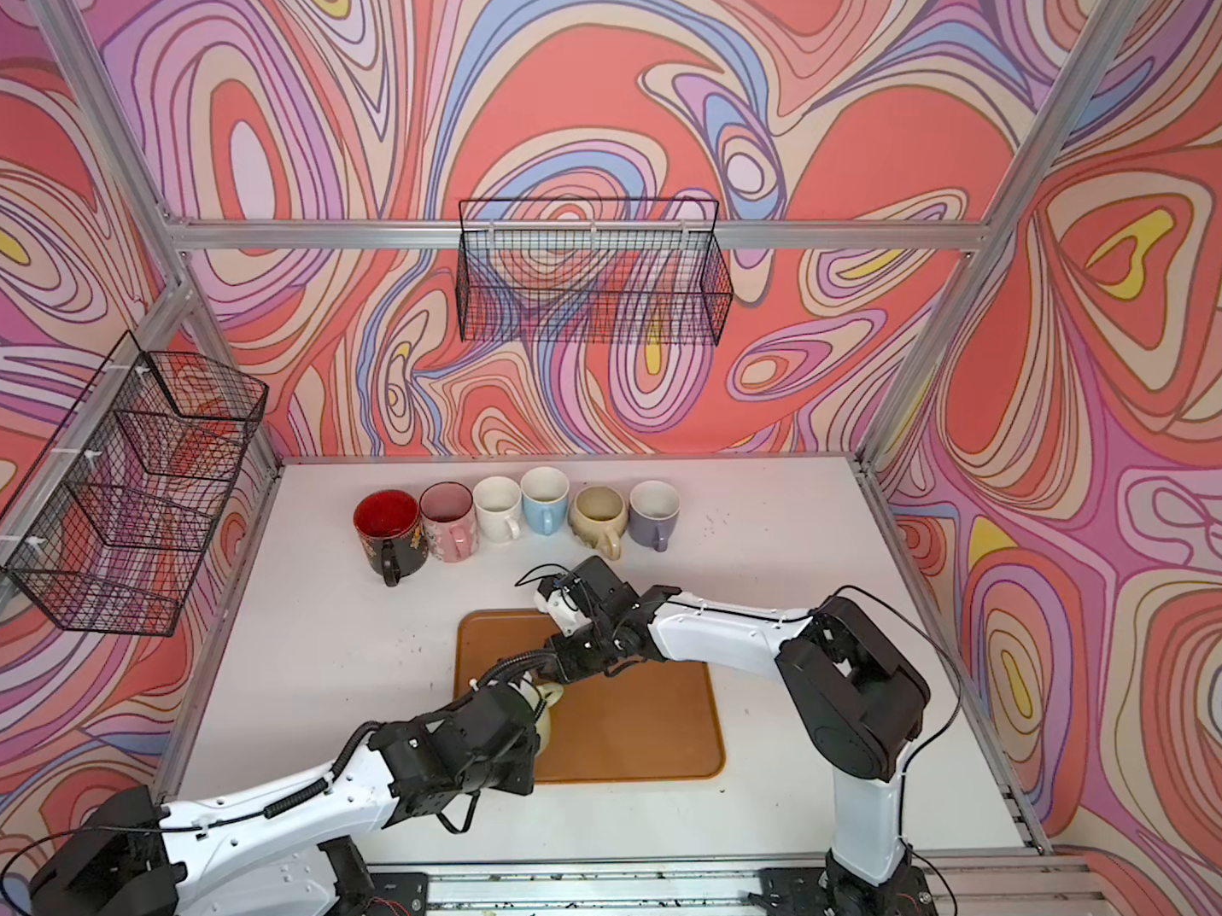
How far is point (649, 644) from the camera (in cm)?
69.4
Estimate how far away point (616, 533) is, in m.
1.03
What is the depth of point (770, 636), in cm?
55.7
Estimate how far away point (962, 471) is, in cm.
99.7
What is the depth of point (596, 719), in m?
0.88
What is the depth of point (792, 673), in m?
0.52
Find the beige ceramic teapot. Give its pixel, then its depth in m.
(599, 509), 1.110 m
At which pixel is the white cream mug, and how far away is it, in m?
(496, 498), 1.071 m
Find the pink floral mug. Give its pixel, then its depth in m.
(447, 517), 1.004 m
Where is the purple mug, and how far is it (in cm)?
(652, 511), 110.8 cm
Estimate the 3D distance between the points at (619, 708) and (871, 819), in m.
0.38
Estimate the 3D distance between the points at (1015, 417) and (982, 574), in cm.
24.1
